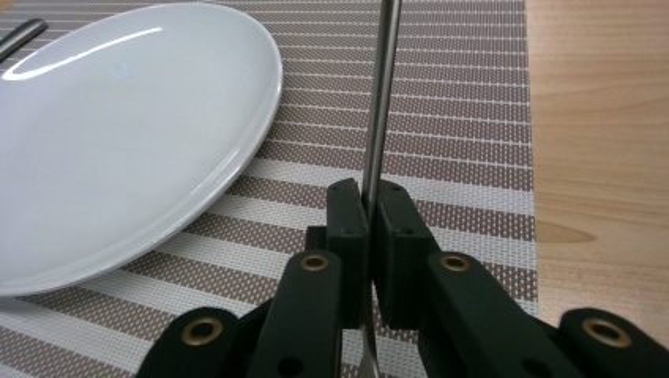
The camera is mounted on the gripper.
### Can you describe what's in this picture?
A black gripper holds a thin metal utensil above a striped placemat, with a white plate beside it on a wooden table.

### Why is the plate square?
It isn't square; it's round.

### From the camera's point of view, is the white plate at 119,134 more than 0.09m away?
Yes

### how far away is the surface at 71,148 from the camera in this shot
Around 0.193m

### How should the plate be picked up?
Grip it gently by the rim.

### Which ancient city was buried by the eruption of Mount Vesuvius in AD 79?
The Roman city of Pompeii was buried by that eruption.

